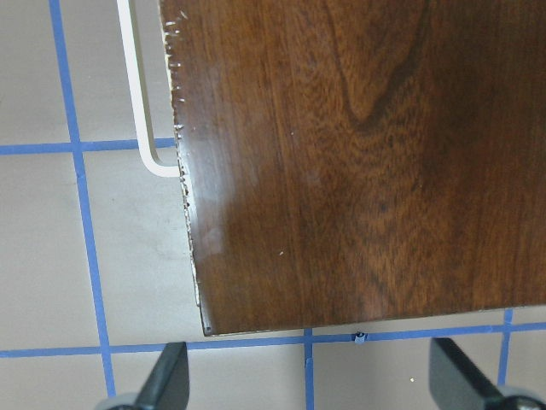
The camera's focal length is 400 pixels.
> Quick one: depth of the point at column 260, row 38?
0.20m.
> Seen from the camera, which is farther off, the point at column 227, row 162 or the point at column 18, row 318?
The point at column 18, row 318.
> What's the camera's distance to the point at column 388, row 281?
0.24m.
> Compare the point at column 408, row 348 with the point at column 177, row 17: which one is closer to the camera?
The point at column 177, row 17.
